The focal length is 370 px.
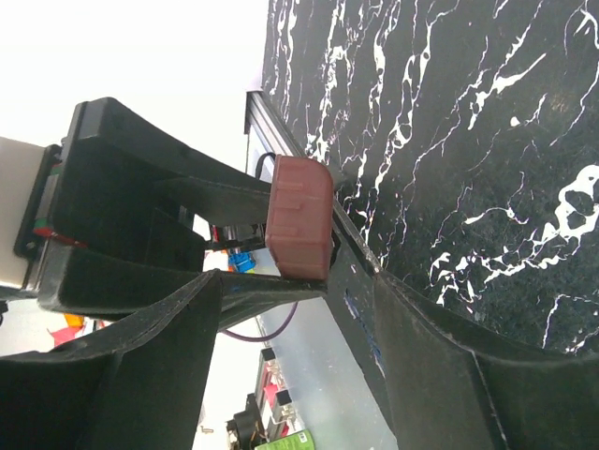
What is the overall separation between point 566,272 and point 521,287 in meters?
0.033

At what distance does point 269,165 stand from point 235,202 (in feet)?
1.646

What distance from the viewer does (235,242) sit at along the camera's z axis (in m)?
0.481

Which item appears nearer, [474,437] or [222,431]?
[474,437]

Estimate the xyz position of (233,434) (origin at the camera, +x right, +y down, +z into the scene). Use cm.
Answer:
(-18.2, 56.2, 99.6)

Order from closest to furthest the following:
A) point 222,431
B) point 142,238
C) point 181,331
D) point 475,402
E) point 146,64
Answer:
point 475,402
point 181,331
point 142,238
point 146,64
point 222,431

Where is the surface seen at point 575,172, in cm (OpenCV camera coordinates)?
(15.1, -3.1, 19.9)

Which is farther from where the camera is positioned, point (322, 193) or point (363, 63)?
point (363, 63)

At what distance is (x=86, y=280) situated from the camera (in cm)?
13.2

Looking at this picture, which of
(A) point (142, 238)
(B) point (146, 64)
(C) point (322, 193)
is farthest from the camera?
(B) point (146, 64)

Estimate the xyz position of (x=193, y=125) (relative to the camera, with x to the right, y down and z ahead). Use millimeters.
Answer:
(-212, -206, 729)

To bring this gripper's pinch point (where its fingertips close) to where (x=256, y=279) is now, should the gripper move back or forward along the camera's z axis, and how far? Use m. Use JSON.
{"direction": "forward", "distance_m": 0.028}

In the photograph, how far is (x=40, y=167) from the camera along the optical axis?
0.151 metres

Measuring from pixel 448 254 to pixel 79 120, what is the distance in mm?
267

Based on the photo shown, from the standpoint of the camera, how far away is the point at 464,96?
25.9 centimetres

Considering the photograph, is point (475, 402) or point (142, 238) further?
point (142, 238)

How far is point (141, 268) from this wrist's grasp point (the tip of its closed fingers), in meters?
0.063

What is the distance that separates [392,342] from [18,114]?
0.732 m

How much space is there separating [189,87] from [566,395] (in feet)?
2.385

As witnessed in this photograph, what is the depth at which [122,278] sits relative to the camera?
0.143m

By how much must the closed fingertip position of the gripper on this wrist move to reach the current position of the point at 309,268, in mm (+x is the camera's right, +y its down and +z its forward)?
(6, -2, 14)

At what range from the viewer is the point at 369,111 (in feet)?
1.210

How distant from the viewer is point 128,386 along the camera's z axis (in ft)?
0.222

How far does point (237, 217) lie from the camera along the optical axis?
21.6 cm

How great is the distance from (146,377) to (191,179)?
117 mm

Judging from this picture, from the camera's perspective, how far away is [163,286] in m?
0.155

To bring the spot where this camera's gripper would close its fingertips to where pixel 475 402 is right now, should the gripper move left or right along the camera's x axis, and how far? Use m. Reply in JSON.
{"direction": "right", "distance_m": 0.031}
